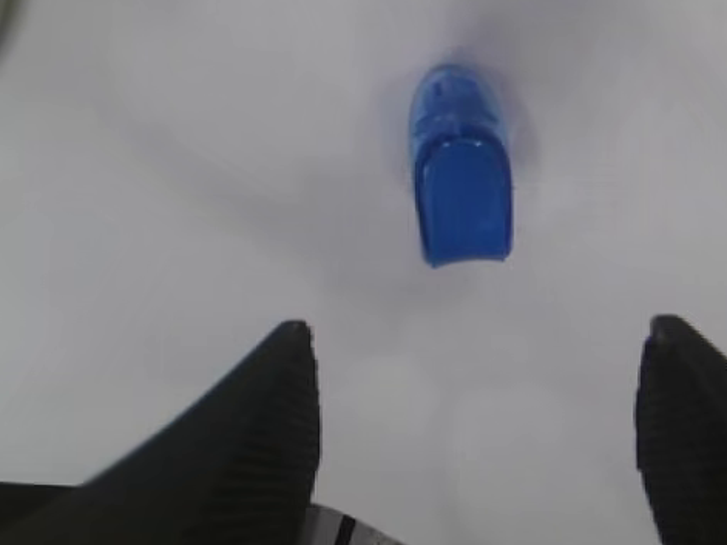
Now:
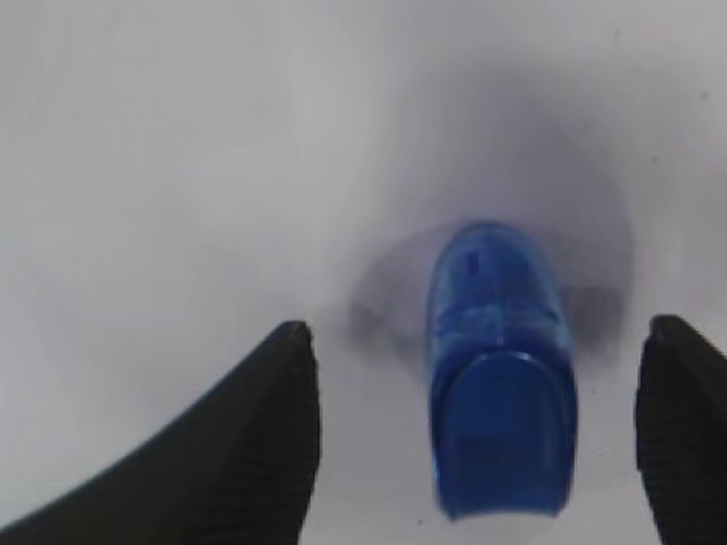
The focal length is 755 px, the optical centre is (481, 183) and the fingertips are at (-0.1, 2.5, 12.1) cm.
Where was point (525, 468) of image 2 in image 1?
[481, 224]
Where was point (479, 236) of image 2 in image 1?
[442, 74]
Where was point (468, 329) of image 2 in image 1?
[435, 128]
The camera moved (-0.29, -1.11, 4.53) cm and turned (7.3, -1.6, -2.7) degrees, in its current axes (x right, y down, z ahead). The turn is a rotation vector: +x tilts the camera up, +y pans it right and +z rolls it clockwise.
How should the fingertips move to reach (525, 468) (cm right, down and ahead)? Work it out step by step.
In image 1: (481, 224)
Lens distortion: small
Without the rotation = (481, 224) rotated by (-7.3, 1.6, 2.7) degrees = (498, 322)
Disparity in y = 322 − 468 = -146 px
Pixels from centre = 322 − 183 = 139 px
Depth = (focal length × move down − pixels from centre × move ahead) ÷ disparity = (755 × (-1.11) − 139 × 4.53) ÷ (-146) = (-838.05 − 629.67) ÷ (-146) = -1467.72 ÷ (-146) = 10.1 cm
Right of the camera = (x − centre x) × depth ÷ focal length = (525 − 481) × 10.1 ÷ 755 = 0.6 cm
Down from the camera = (y − centre y) × depth ÷ focal length = (468 − 183) × 10.1 ÷ 755 = 3.8 cm
From the fingertips = (right, down, depth) − fingertips = (0.6, 3.8, 10.1) − (-0.1, 2.5, 12.1) = (0.7, 1.3, -2.0) cm
Between the fingers? yes
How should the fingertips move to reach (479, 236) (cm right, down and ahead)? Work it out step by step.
In image 1: (442, 74)
Lens distortion: small
Without the rotation = (442, 74) rotated by (-7.3, 1.6, 2.7) degrees = (466, 170)
Disparity in y = 170 − 236 = -66 px
Pixels from centre = 170 − 183 = -13 px
Depth = (focal length × move down − pixels from centre × move ahead) ÷ disparity = (755 × (-1.11) − (-13) × 4.53) ÷ (-66) = (-838.05 − (-58.89)) ÷ (-66) = -779.16 ÷ (-66) = 11.8 cm
Right of the camera = (x − centre x) × depth ÷ focal length = (479 − 481) × 11.8 ÷ 755 = 0.0 cm
Down from the camera = (y − centre y) × depth ÷ focal length = (236 − 183) × 11.8 ÷ 755 = 0.8 cm
From the fingertips = (right, down, depth) − fingertips = (0.0, 0.8, 11.8) − (-0.1, 2.5, 12.1) = (0.1, -1.7, -0.3) cm
Between the fingers? maybe
